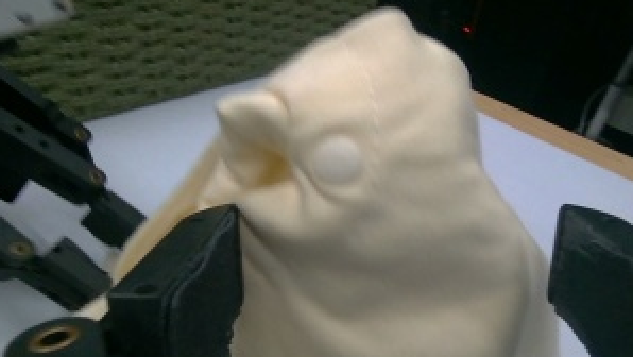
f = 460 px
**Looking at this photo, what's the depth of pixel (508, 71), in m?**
1.789 metres.

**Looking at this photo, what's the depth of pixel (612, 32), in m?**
1.444 metres.

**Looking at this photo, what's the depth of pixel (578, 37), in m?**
1.531 metres.

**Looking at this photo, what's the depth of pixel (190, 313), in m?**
0.073 metres.

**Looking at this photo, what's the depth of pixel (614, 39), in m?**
1.442 metres.

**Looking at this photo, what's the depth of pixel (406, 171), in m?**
0.096 metres.

